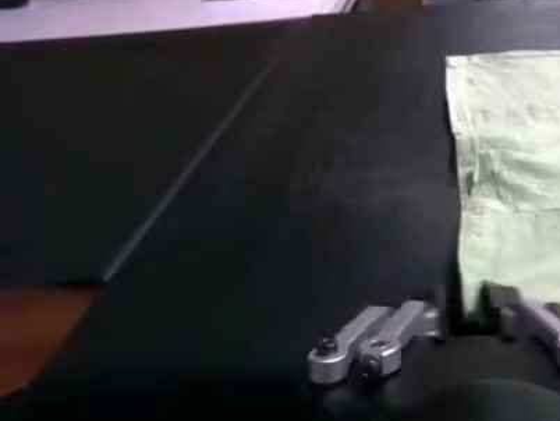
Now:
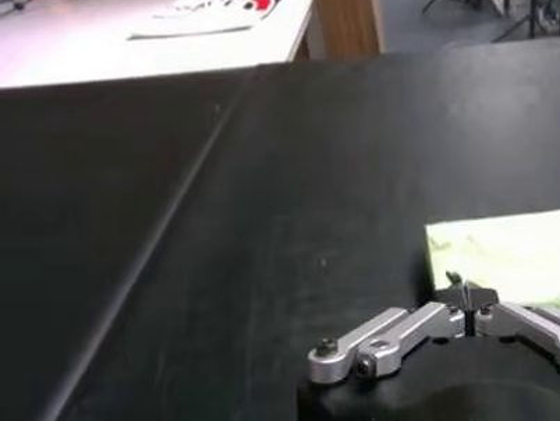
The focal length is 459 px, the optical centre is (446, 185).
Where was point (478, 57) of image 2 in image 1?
[511, 6]
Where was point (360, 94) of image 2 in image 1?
[400, 34]
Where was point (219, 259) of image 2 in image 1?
[272, 142]
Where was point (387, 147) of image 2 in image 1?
[421, 70]
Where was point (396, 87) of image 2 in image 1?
[433, 29]
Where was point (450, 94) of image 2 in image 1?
[482, 33]
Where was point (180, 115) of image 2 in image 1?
[244, 50]
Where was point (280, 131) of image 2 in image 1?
[329, 60]
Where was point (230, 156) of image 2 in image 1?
[285, 77]
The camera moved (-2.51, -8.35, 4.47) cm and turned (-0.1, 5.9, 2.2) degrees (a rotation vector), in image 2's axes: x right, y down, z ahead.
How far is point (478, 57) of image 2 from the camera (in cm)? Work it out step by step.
Match in image 1: (511, 6)
Lens distortion: small
Without the rotation = (511, 6) rotated by (0.1, -5.9, -2.2) degrees = (456, 5)
Disparity in y = 5 - 57 = -52 px
Pixels from centre = 5 - 185 = -180 px
Depth = (focal length * move down - pixels from centre * move ahead) / disparity = (459 * (-8.35) - (-180) * 4.47) / (-52) = (-3832.65 - (-804.6)) / (-52) = -3028.05 / (-52) = 58.2 cm
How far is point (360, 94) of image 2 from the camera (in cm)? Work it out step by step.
Match in image 1: (400, 34)
Lens distortion: small
Without the rotation = (400, 34) rotated by (0.1, -5.9, -2.2) degrees = (346, 33)
Disparity in y = 33 - 94 = -61 px
Pixels from centre = 33 - 185 = -152 px
Depth = (focal length * move down - pixels from centre * move ahead) / disparity = (459 * (-8.35) - (-152) * 4.47) / (-61) = (-3832.65 - (-679.44)) / (-61) = -3153.21 / (-61) = 51.7 cm
